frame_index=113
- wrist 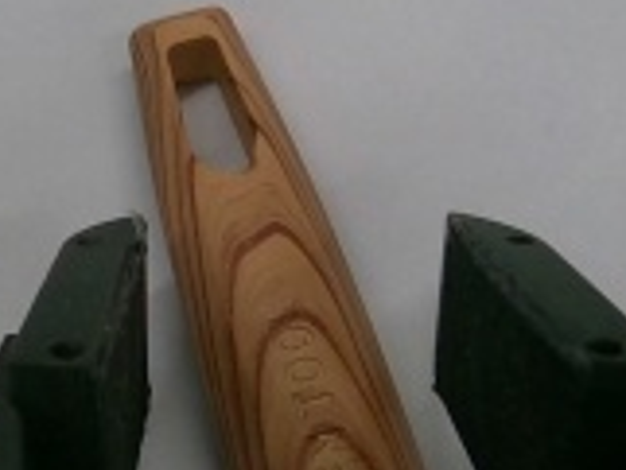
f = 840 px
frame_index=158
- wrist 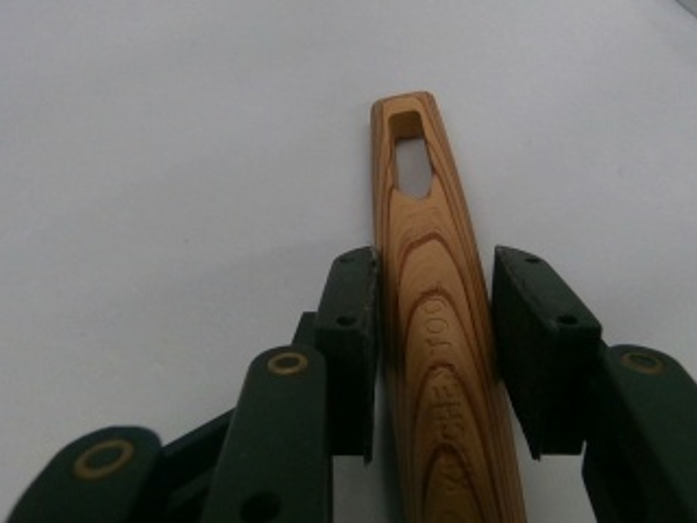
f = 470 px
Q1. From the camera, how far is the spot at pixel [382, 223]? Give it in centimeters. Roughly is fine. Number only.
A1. 9

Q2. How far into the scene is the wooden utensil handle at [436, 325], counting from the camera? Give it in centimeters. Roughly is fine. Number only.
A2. 8

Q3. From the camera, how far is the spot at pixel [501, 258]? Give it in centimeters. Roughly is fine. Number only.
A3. 9

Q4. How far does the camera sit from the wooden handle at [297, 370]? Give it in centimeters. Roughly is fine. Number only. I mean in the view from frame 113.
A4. 10

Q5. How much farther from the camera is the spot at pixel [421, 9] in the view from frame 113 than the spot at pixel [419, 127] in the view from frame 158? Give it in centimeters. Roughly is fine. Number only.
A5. 4

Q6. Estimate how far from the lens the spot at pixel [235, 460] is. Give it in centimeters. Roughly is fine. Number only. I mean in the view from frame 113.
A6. 10

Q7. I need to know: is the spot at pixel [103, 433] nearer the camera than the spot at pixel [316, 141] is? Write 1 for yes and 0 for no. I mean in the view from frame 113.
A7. 1

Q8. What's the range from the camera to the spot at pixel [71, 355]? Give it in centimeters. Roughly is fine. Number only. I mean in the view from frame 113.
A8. 7

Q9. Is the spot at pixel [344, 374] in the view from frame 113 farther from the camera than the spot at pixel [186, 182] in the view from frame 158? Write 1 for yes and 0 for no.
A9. 0

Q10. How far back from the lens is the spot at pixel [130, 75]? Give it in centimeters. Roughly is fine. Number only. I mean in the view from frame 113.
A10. 13

